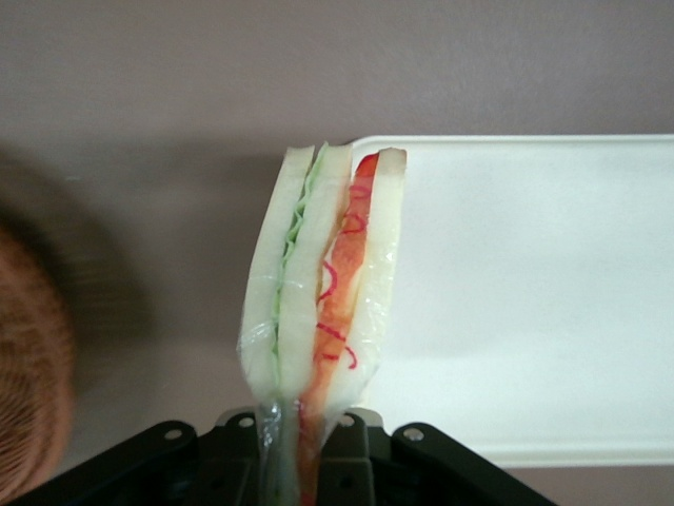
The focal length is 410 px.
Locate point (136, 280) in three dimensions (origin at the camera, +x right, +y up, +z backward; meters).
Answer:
(-0.145, -0.016, -0.289)

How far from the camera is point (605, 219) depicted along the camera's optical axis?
279 millimetres

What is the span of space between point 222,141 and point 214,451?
20.2 cm

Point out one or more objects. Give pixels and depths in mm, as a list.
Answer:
- basket (26,369): 261 mm
- sandwich (322,306): 122 mm

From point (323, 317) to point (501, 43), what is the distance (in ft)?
0.714

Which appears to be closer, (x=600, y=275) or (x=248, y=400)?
(x=600, y=275)

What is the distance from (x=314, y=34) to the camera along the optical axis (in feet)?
0.791

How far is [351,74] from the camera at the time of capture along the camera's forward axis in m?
0.248

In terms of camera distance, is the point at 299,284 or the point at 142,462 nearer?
the point at 142,462

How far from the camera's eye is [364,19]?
0.239 m

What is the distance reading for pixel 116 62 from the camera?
24.4cm

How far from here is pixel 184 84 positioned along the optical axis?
0.248m

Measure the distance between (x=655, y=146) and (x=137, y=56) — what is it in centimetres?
33.0

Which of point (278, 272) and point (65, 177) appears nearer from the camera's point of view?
point (278, 272)

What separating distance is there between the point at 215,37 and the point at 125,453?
0.228m

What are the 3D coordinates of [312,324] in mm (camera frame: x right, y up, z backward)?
(-8, -19, -120)

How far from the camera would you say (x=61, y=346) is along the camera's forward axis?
255mm

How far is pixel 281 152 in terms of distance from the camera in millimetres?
263
